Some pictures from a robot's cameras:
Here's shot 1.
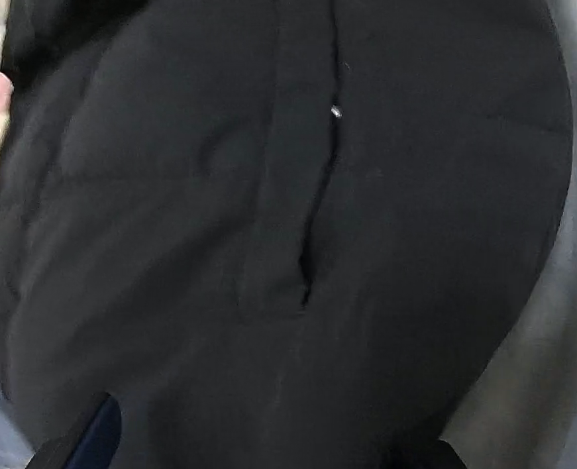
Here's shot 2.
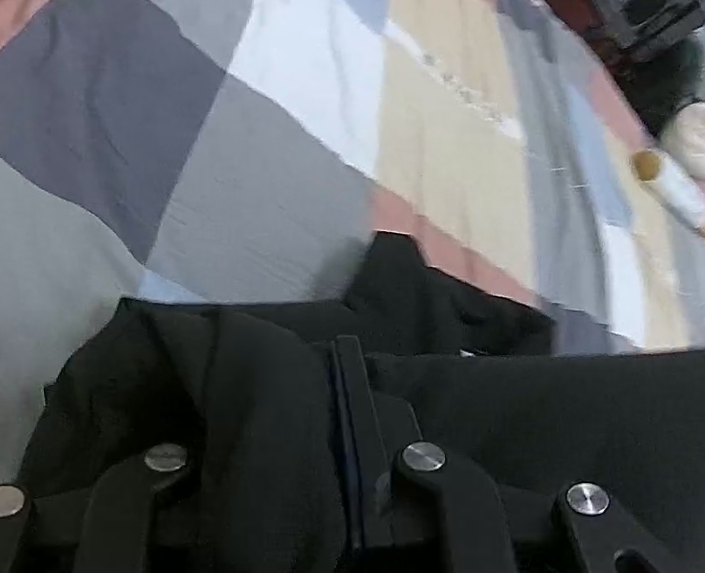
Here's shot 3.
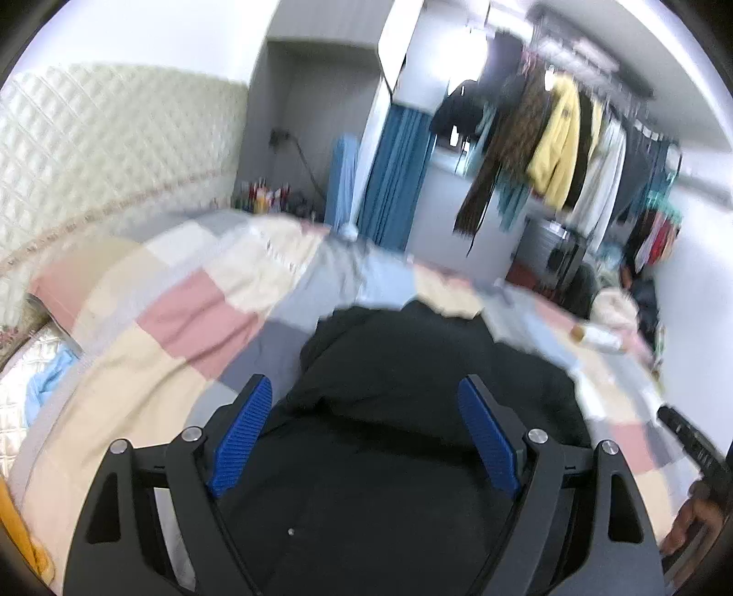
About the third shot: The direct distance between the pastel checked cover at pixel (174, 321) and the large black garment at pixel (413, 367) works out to 14 inches.
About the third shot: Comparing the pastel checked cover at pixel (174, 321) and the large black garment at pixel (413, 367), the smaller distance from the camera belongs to the large black garment.
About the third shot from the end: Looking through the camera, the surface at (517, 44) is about 4 inches away.
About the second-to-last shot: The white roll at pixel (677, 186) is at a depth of 36 inches.
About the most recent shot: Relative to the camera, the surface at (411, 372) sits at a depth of 12 inches.
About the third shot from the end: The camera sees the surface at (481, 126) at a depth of 4 inches.
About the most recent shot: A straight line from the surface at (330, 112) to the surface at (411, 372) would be 51 inches long.
